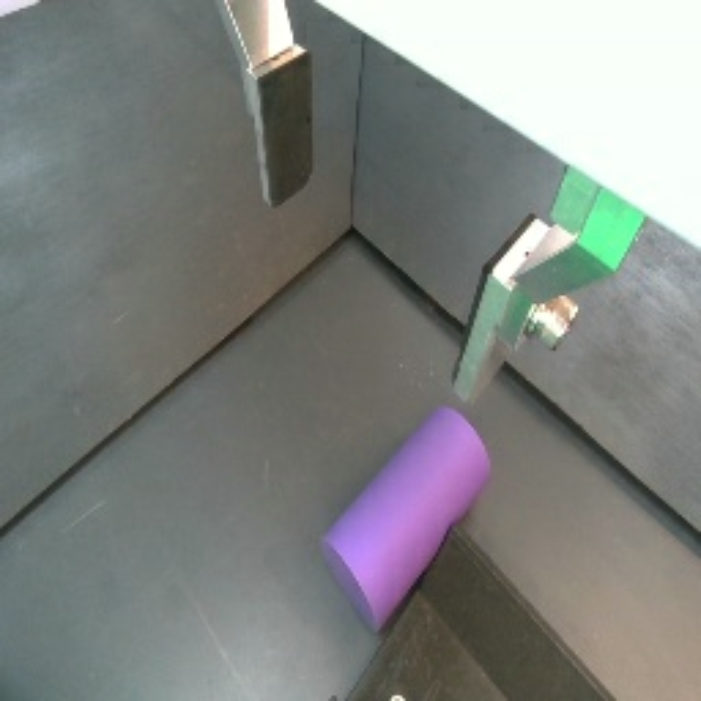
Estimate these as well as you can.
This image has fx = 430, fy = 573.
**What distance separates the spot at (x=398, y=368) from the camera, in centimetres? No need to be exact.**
34 cm

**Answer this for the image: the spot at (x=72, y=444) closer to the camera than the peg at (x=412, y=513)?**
no

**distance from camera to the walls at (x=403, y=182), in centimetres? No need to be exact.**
38 cm

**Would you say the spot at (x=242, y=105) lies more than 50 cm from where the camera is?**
no

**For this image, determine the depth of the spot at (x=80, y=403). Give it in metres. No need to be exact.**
0.30 m

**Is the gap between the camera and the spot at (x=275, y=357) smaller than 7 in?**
no

